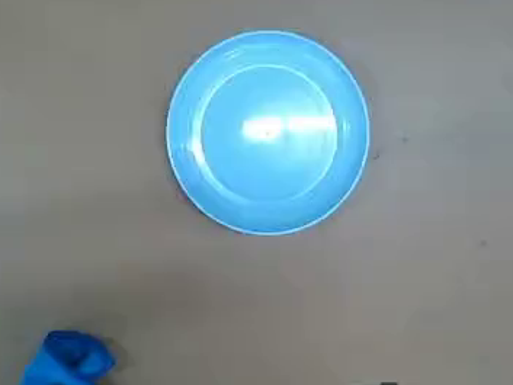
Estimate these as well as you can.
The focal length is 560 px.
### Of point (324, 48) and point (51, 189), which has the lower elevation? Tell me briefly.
The one that's lower is point (51, 189).

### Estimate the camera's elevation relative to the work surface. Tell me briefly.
The camera is 57.8 centimeters above the work surface.

